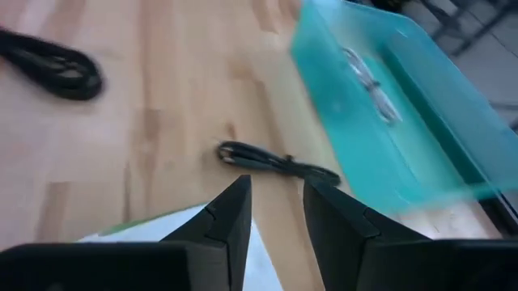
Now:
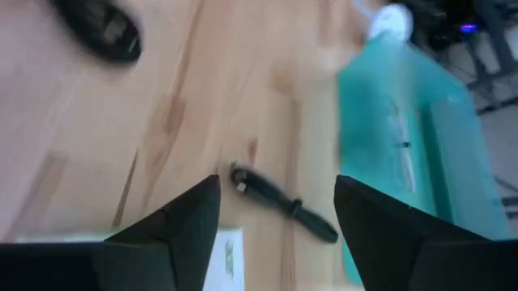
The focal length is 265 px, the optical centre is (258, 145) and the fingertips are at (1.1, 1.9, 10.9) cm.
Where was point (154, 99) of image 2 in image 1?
[130, 114]
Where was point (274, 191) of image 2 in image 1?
[263, 154]
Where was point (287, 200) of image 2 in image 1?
[278, 159]
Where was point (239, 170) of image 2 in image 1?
[223, 147]
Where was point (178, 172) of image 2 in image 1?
[169, 167]
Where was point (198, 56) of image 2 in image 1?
[156, 72]
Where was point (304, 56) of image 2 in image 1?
[252, 43]
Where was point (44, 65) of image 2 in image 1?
[25, 116]
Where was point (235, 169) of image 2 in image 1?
[220, 148]
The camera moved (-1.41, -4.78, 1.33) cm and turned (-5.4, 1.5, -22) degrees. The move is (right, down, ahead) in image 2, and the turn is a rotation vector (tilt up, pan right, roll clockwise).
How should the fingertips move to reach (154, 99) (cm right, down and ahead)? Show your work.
Same point in image 1: (130, 114)
Lens distortion: small
Without the rotation = (130, 114) rotated by (5.4, -1.5, 22) degrees = (145, 39)
Disparity in y = 39 - 99 = -60 px
Pixels from centre = 39 - 145 = -106 px
Depth = (focal length × move down - pixels from centre × move ahead) / disparity = (265 × (-4.78) - (-106) × 1.33) / (-60) = (-1266.7 - (-140.98)) / (-60) = -1125.72 / (-60) = 18.8 cm
Right of the camera = (x - centre x) × depth / focal length = (154 - 258) × 18.8 / 265 = -7.4 cm
Down from the camera = (y - centre y) × depth / focal length = (99 - 145) × 18.8 / 265 = -3.3 cm
Offset = (right, down, depth) - fingertips = (-7.4, -3.3, 18.8) - (1.1, 1.9, 10.9) = (-8.5, -5.2, 7.9) cm
Between the fingers? no
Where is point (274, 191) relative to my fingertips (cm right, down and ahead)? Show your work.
Same point in image 1: (263, 154)
Lens distortion: small
Without the rotation = (263, 154) rotated by (5.4, -1.5, 22) degrees = (257, 130)
Disparity in y = 130 - 191 = -61 px
Pixels from centre = 130 - 145 = -15 px
Depth = (focal length × move down - pixels from centre × move ahead) / disparity = (265 × (-4.78) - (-15) × 1.33) / (-61) = (-1266.7 - (-19.95)) / (-61) = -1246.75 / (-61) = 20.4 cm
Right of the camera = (x - centre x) × depth / focal length = (274 - 258) × 20.4 / 265 = 1.2 cm
Down from the camera = (y - centre y) × depth / focal length = (191 - 145) × 20.4 / 265 = 3.5 cm
Offset = (right, down, depth) - fingertips = (1.2, 3.5, 20.4) - (1.1, 1.9, 10.9) = (0.1, 1.6, 9.5) cm
Between the fingers? no
